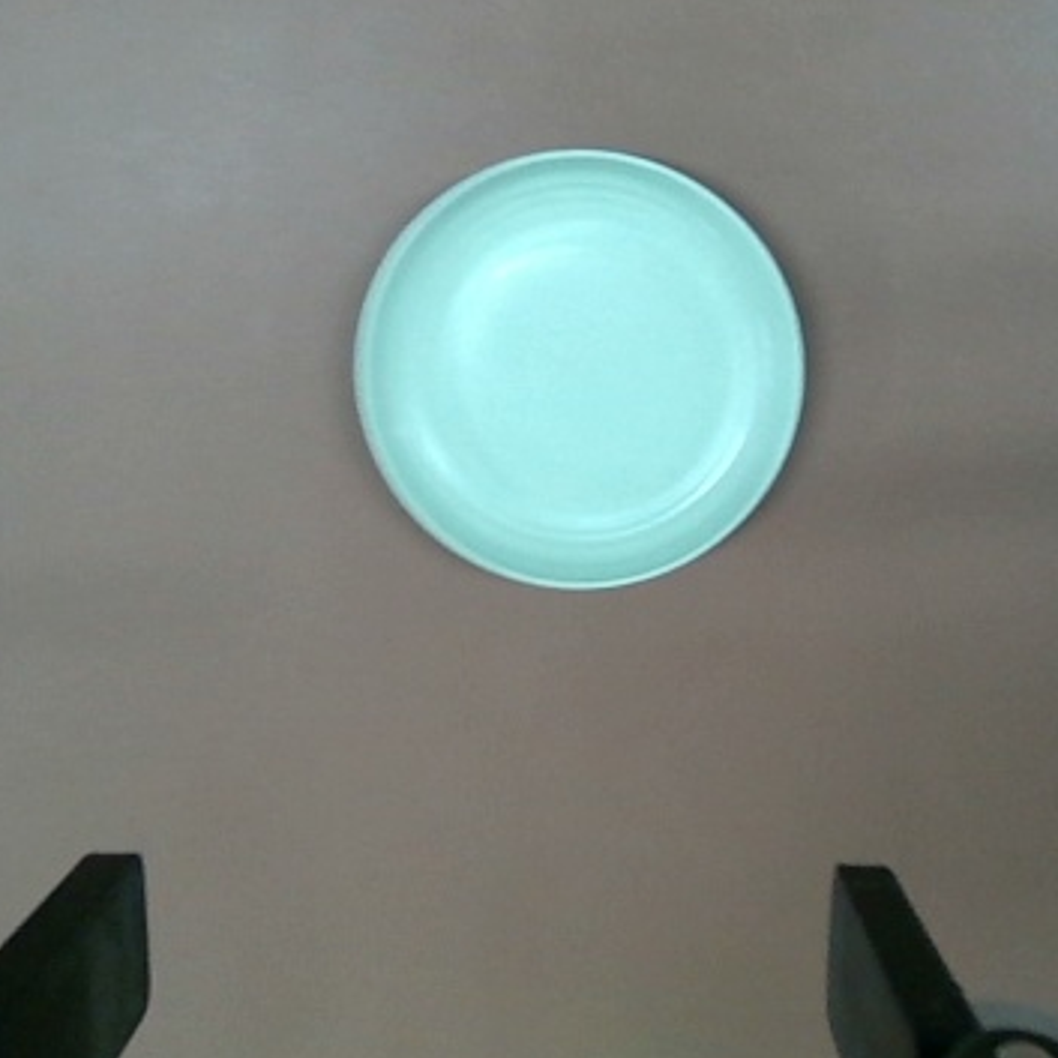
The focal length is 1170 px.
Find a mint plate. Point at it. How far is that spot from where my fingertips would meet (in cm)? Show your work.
Where the fingertips would meet: at (490, 922), depth ≈ 16.4 cm
Mint plate: at (582, 373), depth ≈ 54.4 cm
Forward = object depth - fingertip depth = 54.4 - 16.4 = 38.0 cm
Right of the fingertips ≈ 1.9 cm
Down from the fingertips ≈ -11.4 cm
Distance = √(forward² + right² + down²) = √(38.0² + 1.9² + (-11.4)²) = 39.7 cm
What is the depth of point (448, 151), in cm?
52.8
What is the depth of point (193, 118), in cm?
52.9
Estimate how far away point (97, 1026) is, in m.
0.135
